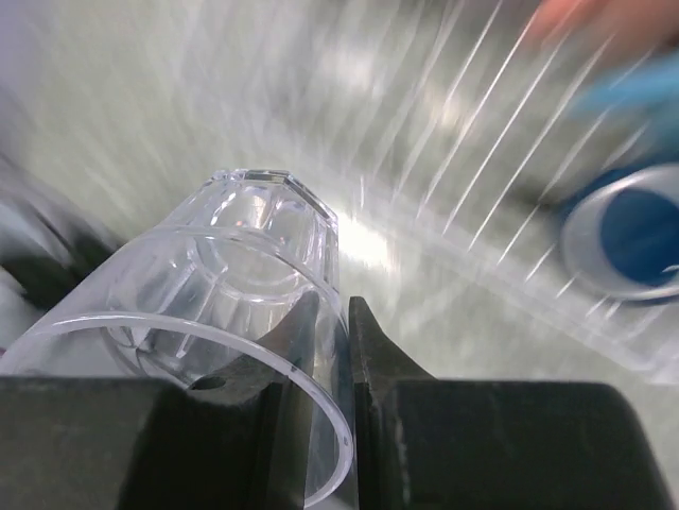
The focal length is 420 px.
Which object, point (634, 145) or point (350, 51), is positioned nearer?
point (634, 145)

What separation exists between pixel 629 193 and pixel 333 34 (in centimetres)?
29.0

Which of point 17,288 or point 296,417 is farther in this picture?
point 17,288

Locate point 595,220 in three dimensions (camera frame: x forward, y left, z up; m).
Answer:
(0.228, -0.137, 0.018)

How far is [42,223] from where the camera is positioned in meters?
0.532

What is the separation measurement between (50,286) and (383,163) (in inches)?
14.76

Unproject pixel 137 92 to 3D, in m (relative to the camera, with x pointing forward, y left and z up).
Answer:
(0.471, 0.240, 0.182)

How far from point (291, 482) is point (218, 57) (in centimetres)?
44.5

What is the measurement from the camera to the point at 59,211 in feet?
1.762

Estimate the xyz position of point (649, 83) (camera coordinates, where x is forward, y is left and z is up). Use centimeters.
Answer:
(22.4, -16.4, 9.2)

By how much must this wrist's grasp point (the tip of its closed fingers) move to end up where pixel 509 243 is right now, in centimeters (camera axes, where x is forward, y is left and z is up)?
(21.9, -14.9, 2.6)

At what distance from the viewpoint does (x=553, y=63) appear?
1.094 feet

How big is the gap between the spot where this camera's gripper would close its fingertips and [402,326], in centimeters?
27.8

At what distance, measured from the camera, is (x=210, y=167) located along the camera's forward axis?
457 mm

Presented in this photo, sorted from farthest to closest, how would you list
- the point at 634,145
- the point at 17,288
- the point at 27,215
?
the point at 27,215 → the point at 17,288 → the point at 634,145

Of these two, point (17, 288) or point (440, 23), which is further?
point (17, 288)

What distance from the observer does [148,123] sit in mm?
474

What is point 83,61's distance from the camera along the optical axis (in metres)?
0.489

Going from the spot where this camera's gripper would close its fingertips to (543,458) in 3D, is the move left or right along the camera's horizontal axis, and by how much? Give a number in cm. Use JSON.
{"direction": "right", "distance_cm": 1.9}

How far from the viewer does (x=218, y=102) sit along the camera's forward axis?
440 mm

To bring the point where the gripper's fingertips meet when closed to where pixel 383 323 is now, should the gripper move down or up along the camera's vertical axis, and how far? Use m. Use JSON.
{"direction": "down", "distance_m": 0.053}

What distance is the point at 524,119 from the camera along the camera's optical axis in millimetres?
348

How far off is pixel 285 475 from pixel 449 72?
0.360 metres

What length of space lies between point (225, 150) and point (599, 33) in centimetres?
35.6

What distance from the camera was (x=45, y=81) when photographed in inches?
20.25

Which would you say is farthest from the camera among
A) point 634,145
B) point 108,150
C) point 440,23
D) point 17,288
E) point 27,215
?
point 27,215

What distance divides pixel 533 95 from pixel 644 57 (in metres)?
0.080
